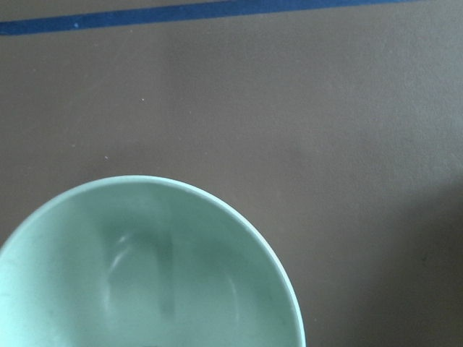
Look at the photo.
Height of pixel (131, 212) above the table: 16mm
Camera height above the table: 189mm
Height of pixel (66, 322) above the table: 20mm
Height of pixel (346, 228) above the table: 0mm
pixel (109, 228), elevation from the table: 17mm
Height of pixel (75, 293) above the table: 19mm
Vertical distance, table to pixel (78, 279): 19mm
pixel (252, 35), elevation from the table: 0mm
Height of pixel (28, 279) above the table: 38mm
